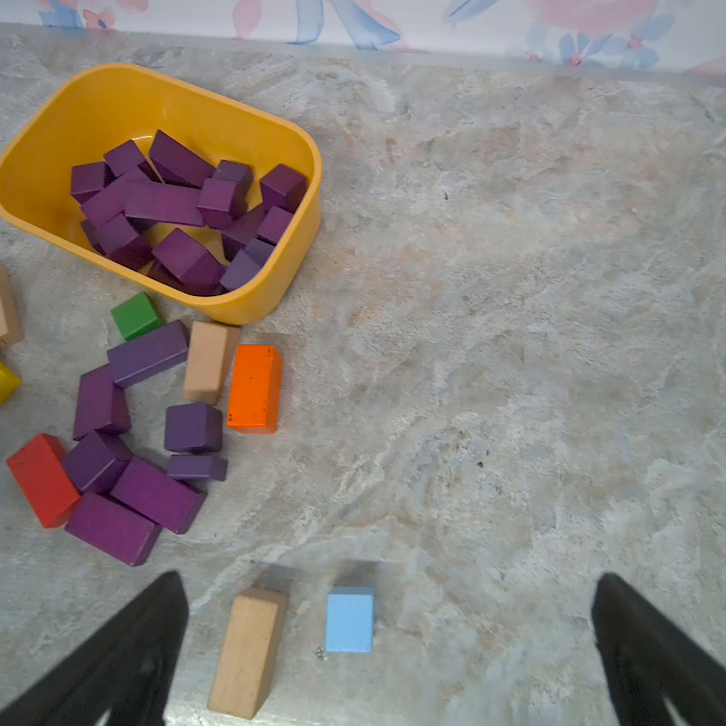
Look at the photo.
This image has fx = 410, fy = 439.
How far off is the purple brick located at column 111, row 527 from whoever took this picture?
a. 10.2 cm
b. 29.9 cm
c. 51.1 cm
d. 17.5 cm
b. 29.9 cm
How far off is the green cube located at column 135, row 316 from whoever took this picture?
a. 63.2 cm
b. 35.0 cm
b. 35.0 cm
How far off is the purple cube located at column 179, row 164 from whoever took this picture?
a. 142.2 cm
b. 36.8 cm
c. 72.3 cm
b. 36.8 cm
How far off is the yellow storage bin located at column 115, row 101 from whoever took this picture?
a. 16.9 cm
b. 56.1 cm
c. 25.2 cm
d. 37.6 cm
d. 37.6 cm
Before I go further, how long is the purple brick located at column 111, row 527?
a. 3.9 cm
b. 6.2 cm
b. 6.2 cm
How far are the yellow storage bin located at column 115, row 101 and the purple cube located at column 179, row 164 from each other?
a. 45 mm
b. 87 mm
b. 87 mm
